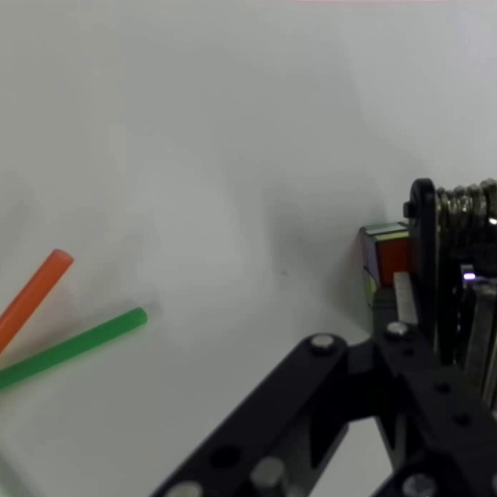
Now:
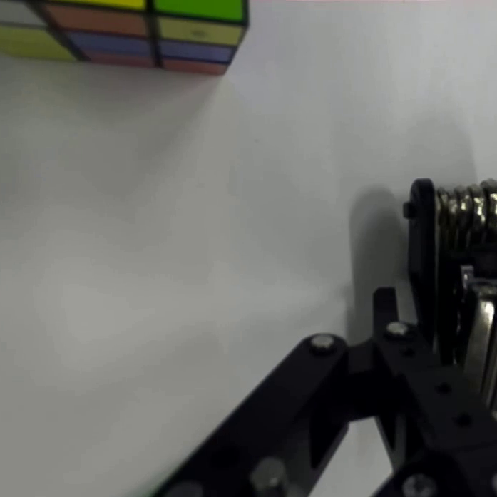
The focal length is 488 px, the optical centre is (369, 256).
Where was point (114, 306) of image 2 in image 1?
hidden
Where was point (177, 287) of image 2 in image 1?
hidden
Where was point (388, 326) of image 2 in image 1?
on the gripper
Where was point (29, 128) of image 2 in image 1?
hidden
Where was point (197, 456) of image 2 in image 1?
on the gripper
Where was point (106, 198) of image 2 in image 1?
hidden
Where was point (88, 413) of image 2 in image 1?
out of view
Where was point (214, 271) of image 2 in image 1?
hidden
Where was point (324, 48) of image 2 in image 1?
out of view
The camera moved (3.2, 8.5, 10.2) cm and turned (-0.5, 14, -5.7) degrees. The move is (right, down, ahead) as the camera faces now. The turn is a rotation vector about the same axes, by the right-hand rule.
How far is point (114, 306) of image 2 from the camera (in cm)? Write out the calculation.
In image 1: hidden, so can't triangulate
Estimated depth ≈ 14.2 cm
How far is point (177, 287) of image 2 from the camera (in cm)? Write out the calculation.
In image 1: hidden, so can't triangulate
Estimated depth ≈ 14.7 cm
